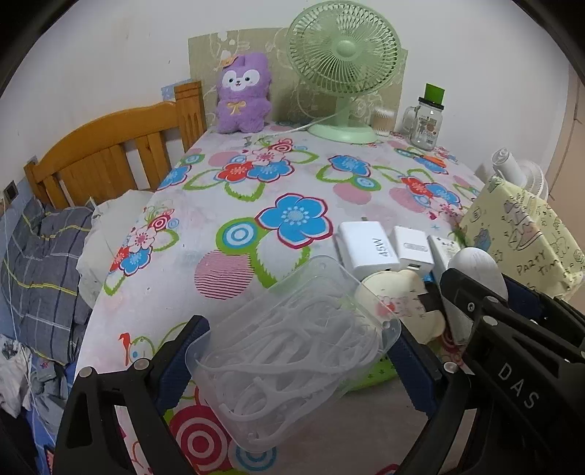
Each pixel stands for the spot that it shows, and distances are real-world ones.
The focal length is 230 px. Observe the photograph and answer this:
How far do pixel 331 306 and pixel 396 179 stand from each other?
0.32 metres

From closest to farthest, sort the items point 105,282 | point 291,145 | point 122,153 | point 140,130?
1. point 105,282
2. point 291,145
3. point 140,130
4. point 122,153

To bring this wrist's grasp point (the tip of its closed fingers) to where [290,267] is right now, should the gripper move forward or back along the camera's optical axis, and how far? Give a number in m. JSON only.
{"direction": "forward", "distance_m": 0.076}

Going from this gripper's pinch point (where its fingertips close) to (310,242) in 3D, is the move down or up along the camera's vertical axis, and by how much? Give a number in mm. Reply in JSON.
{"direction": "up", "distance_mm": 48}

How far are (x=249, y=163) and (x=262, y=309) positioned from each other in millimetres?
313

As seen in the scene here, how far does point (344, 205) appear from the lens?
27.5cm

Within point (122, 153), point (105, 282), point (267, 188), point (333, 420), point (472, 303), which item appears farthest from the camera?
point (122, 153)

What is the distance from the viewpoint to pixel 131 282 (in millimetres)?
184

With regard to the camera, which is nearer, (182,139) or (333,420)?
(333,420)

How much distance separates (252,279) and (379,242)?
0.391ft

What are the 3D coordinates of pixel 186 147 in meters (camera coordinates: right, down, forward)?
(-0.310, -0.307, 0.535)

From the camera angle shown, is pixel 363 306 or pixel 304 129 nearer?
pixel 363 306

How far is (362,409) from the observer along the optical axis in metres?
0.12

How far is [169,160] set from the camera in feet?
1.92

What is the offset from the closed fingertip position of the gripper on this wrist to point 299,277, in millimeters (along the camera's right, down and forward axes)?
(2, -24, -18)

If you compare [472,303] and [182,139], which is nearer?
[472,303]

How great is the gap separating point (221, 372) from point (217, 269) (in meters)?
0.13

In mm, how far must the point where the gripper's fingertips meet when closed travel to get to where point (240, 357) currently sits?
49

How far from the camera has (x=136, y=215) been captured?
0.36 m

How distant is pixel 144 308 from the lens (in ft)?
0.55

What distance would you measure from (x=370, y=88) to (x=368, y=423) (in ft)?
1.66

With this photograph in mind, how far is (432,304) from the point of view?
16.3 cm

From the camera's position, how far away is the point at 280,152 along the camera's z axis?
38.8cm

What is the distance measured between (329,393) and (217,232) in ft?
0.66

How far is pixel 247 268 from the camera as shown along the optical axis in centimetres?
20.5

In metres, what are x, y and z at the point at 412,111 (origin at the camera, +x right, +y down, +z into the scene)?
(0.317, -0.390, 0.457)

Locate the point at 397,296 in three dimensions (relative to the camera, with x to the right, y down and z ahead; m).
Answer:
(0.083, 0.033, 0.166)
